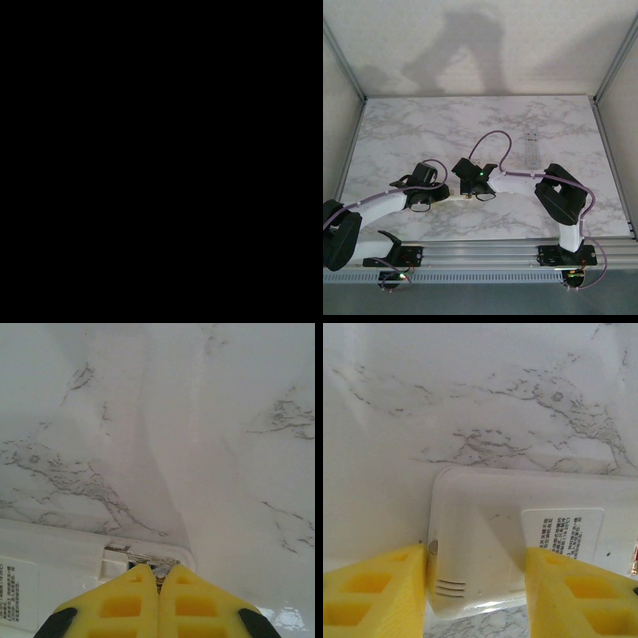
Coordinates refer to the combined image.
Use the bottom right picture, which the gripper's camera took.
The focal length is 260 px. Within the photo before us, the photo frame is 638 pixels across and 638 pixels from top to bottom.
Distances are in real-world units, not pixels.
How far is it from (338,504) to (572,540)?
0.084 meters

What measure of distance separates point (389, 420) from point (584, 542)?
8.7 cm

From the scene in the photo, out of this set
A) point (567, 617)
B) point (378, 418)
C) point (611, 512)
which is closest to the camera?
point (567, 617)

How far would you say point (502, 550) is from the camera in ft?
0.284

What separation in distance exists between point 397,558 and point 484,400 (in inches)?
2.39

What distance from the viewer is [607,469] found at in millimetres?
127

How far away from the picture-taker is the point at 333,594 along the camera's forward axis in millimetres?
60

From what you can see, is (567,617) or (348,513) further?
(348,513)

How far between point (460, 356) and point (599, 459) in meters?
0.080

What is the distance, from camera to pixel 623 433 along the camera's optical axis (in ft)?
0.416

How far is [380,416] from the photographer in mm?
78

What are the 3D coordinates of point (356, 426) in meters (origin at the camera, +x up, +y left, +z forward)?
(0.016, 0.037, 0.076)

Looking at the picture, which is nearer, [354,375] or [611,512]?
[354,375]

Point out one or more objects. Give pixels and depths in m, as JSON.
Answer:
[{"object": "white plastic remote control", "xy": [489, 514], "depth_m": 0.082}]

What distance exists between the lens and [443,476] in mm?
87

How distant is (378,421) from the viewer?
7.8 centimetres

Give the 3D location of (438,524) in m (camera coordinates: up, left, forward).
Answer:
(-0.014, 0.014, 0.085)

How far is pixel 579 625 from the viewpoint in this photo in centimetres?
5.2
